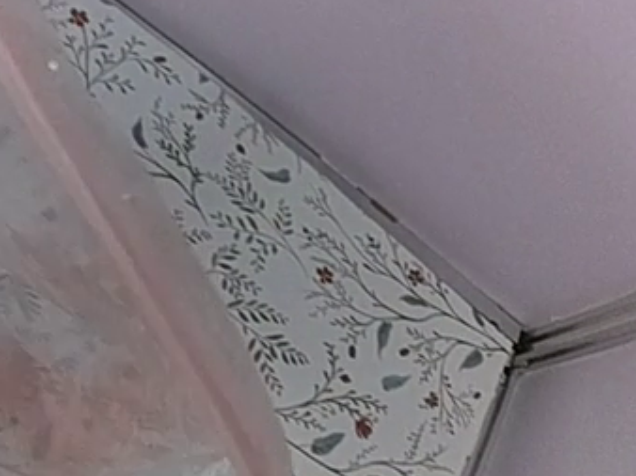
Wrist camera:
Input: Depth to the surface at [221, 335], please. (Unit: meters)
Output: 0.459 meters.
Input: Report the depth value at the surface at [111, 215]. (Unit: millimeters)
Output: 451 millimeters.
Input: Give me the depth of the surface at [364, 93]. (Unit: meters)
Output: 0.500 meters.
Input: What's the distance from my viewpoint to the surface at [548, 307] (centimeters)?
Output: 59.2 centimeters.
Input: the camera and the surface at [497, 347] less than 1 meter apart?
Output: Yep.
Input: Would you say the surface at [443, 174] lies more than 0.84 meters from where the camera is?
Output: Nope.
